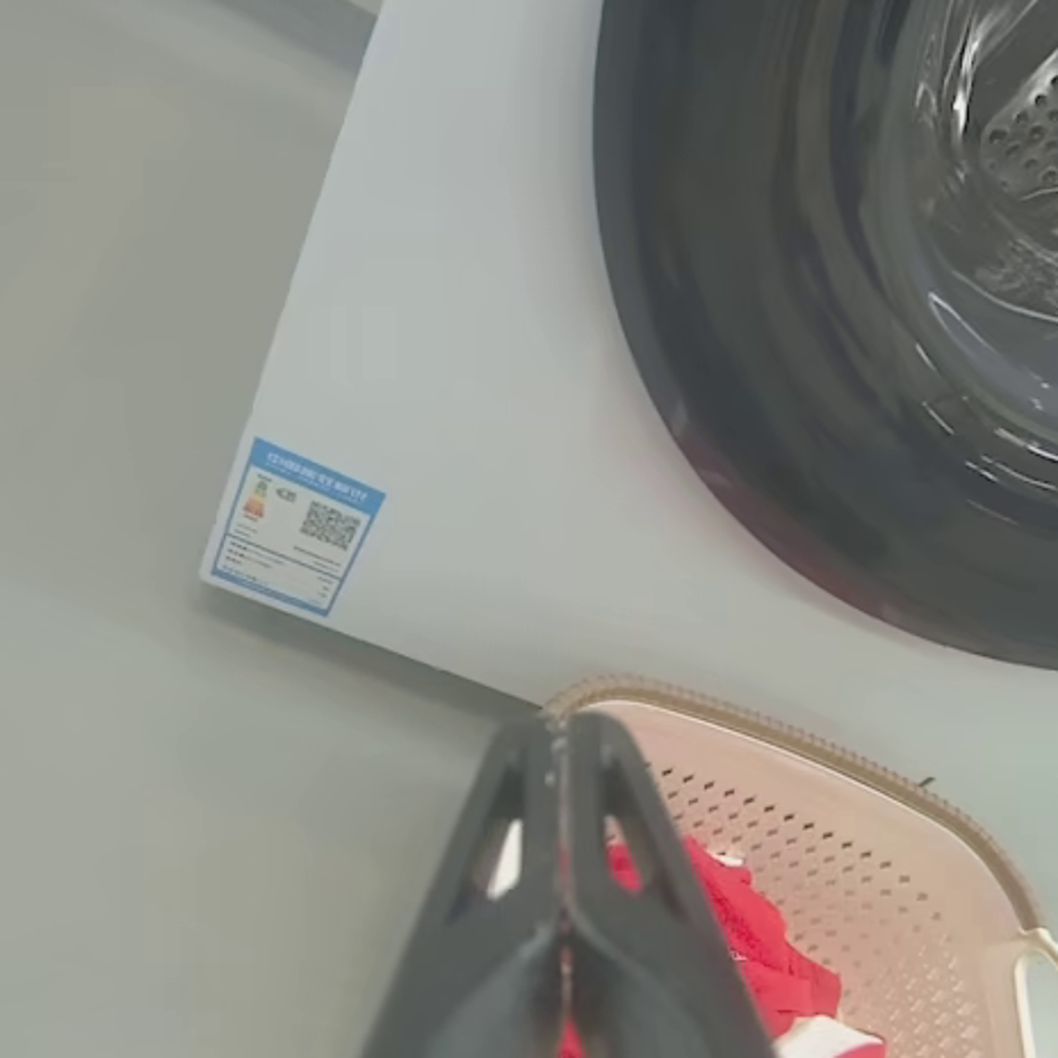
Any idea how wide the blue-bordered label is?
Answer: 6.9 cm
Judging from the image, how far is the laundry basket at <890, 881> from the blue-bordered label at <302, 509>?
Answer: 38.8 cm
